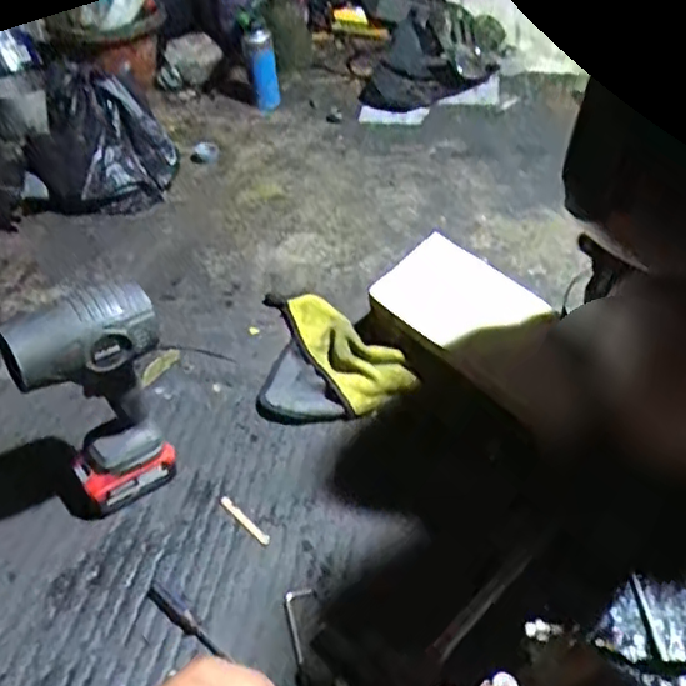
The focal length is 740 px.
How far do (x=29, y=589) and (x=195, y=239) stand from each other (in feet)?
2.042

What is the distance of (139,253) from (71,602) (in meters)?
0.604

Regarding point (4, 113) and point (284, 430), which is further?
point (4, 113)

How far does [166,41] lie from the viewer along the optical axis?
162.3 centimetres

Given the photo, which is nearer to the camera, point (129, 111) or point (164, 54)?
point (129, 111)

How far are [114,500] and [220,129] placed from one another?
2.621 ft

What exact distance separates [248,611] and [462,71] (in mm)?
1234

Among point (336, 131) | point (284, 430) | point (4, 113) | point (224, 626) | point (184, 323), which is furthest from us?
point (336, 131)

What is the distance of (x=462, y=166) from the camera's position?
136.9 centimetres

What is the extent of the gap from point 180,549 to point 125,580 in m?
0.069

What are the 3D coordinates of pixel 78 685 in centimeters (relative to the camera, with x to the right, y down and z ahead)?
(-26.7, 34.5, 74.9)

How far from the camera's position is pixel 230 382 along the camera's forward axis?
1070 millimetres

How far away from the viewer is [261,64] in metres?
1.495

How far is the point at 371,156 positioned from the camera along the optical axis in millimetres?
1391

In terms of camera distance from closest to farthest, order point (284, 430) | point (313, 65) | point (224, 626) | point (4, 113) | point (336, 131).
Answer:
point (224, 626) < point (284, 430) < point (4, 113) < point (336, 131) < point (313, 65)

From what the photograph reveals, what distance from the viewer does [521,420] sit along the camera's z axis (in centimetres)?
88.1

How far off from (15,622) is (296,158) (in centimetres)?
90.5

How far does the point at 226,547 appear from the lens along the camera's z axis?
2.904ft

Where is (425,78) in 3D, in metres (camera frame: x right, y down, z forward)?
(0.182, -0.584, 1.639)

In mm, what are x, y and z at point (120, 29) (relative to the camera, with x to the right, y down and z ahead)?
(-455, -641, 1520)

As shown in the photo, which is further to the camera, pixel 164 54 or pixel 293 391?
pixel 164 54

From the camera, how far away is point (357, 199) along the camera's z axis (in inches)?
50.61

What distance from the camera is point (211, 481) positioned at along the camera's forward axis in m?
0.945
